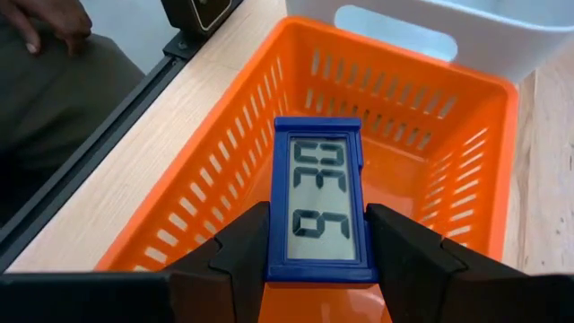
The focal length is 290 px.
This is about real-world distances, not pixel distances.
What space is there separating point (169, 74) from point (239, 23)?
0.227 feet

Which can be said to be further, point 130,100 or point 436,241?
point 130,100

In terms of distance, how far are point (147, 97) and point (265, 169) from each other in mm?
98

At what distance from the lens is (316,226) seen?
0.311ft

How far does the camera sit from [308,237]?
0.306ft

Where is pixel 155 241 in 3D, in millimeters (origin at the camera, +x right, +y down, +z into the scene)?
(-49, 29, 105)

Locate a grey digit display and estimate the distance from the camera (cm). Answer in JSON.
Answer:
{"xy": [317, 197], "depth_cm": 9.9}

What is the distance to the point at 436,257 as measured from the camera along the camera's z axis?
6.4 centimetres

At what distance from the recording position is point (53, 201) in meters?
0.158

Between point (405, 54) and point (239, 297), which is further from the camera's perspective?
point (405, 54)

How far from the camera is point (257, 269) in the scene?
0.081 meters

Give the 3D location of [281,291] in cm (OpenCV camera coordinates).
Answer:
(-0.4, 6.1, 13.7)

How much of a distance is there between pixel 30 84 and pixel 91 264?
16.30 inches

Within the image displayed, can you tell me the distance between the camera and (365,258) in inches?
3.50

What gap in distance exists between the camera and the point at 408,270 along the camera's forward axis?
73 millimetres

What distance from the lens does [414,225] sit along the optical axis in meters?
0.082

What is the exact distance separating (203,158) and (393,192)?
0.104 meters

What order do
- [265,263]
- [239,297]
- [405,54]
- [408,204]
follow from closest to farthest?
[239,297]
[265,263]
[405,54]
[408,204]
